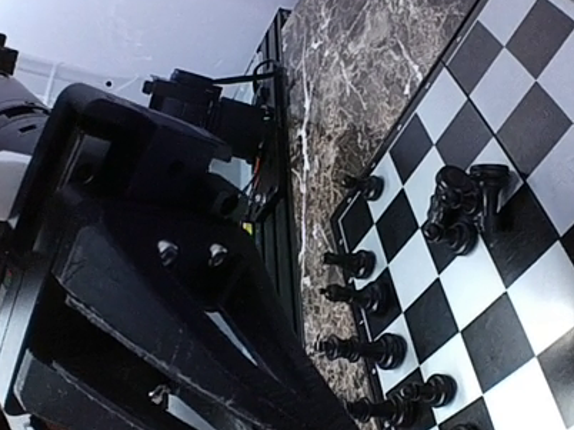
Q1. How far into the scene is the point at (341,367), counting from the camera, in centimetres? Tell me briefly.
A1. The z-distance from the camera to the point at (341,367) is 31.9 centimetres.

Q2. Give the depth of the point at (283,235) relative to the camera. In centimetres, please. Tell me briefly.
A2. From the lens, the point at (283,235) is about 46.5 centimetres away.

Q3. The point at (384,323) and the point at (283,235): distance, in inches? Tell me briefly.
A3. As the crow flies, the point at (384,323) to the point at (283,235) is 8.6 inches.

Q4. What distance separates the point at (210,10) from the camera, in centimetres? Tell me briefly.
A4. The camera sees the point at (210,10) at a depth of 65.1 centimetres.

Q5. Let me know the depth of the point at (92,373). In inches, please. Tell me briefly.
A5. The point at (92,373) is at a depth of 4.3 inches.

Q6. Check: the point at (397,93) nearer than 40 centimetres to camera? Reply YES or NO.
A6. YES.

